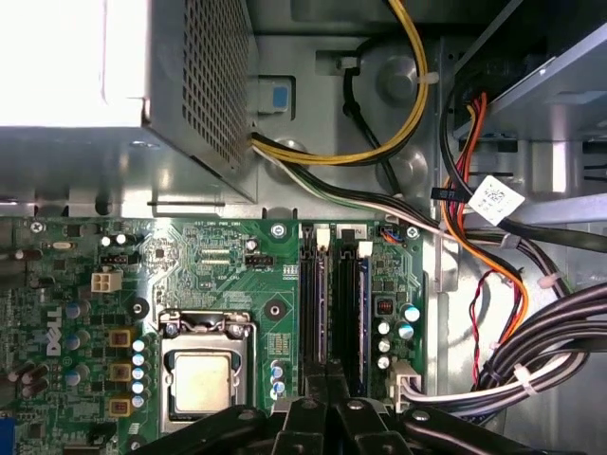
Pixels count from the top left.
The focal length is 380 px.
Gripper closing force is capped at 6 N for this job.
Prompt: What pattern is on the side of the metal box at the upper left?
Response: grid of small holes

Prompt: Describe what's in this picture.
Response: An open Dell desktop computer case seen from above, with a green motherboard, a metal box at the upper left, bundled cables on the right and a black gripper at the bottom edge.

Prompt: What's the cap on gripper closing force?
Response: The closing force is capped at 6 N.

Prompt: How far is the processor socket @ [201, 380] located from point [188, 224]? [cm] Round it.
Response: They're about 8cm apart.

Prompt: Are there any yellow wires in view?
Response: Yes, yellow wires loop across the top of the case.

